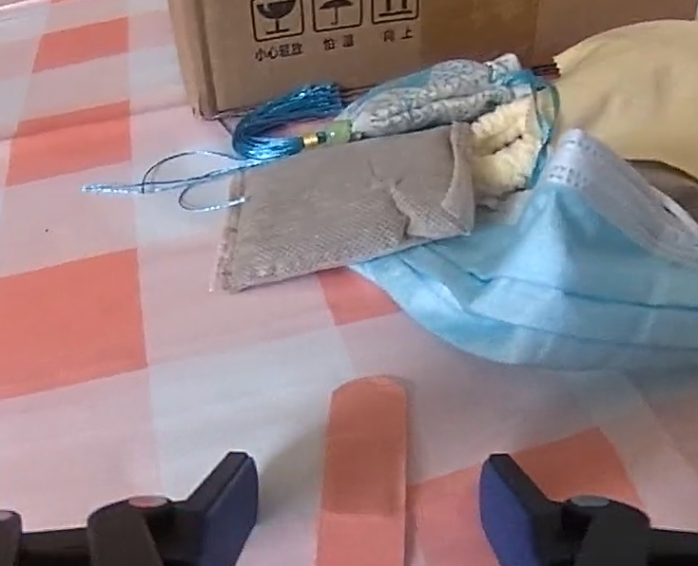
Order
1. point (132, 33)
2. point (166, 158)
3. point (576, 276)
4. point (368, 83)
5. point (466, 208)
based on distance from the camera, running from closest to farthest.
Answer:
point (576, 276)
point (466, 208)
point (166, 158)
point (368, 83)
point (132, 33)

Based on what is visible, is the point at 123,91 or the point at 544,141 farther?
the point at 123,91

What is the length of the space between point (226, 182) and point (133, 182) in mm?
37

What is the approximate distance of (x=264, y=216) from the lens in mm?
226

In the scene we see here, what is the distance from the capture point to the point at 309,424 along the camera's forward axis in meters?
0.18

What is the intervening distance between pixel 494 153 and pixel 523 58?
0.10 metres

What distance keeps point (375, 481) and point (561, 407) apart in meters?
0.05

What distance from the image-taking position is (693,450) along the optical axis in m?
0.17

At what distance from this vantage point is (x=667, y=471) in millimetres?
161

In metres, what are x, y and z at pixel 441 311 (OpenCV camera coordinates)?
(0.023, 0.007, 0.179)

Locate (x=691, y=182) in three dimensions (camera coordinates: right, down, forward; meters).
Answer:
(0.116, -0.035, 0.220)

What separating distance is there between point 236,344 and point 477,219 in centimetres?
8.5

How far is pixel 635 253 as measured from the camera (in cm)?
17.1

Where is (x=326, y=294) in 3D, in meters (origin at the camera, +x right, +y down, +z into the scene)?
(-0.007, 0.004, 0.215)

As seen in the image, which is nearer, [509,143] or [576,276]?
[576,276]

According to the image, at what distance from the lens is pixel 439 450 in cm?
17.1

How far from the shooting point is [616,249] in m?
0.17

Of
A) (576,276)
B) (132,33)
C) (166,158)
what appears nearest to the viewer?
(576,276)

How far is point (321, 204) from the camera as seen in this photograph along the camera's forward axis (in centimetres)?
22.0

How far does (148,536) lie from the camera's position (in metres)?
0.09

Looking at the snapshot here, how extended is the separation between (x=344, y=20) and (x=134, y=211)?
11.2 cm

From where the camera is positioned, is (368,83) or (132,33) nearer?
(368,83)

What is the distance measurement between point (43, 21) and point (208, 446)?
34.4cm
